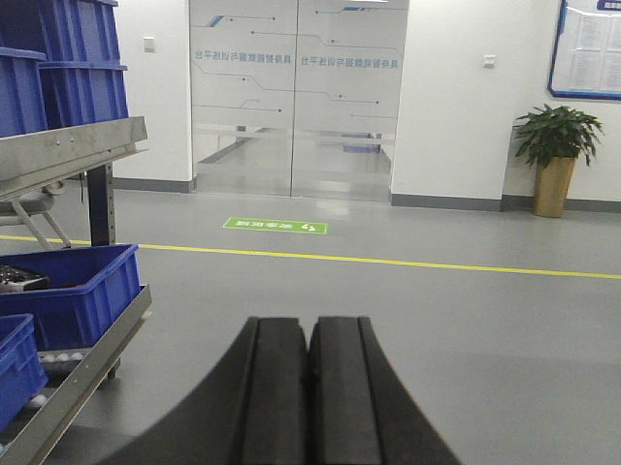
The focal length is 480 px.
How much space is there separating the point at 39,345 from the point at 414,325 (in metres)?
1.50

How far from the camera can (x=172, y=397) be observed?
5.183 ft

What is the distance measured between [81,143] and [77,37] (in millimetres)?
271

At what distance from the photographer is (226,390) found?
9.2 cm

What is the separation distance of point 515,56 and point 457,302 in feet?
8.26

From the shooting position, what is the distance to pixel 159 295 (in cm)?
231.1

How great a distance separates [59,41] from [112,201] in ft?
1.99

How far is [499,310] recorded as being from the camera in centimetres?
231.9

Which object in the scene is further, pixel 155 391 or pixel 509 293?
pixel 509 293

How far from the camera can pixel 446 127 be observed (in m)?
4.10

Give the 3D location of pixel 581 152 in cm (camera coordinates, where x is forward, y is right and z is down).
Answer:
(424.6, 247.0, -52.3)

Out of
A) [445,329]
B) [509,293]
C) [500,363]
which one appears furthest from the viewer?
[509,293]

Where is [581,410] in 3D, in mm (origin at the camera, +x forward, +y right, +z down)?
(1612, 941, 674)

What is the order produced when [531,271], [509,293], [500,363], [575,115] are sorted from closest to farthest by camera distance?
[500,363] → [509,293] → [531,271] → [575,115]

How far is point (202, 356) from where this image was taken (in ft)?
5.97

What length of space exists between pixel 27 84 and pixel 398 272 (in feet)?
7.23

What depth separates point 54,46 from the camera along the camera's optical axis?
1059mm

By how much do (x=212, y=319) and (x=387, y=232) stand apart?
68.72 inches

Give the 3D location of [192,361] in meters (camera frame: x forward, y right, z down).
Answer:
(1.781, -0.412, 0.564)

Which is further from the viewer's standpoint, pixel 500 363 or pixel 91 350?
pixel 500 363

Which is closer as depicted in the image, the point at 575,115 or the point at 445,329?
the point at 445,329

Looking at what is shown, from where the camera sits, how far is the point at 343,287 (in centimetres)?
250.0

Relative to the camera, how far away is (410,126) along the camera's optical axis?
4.12 meters
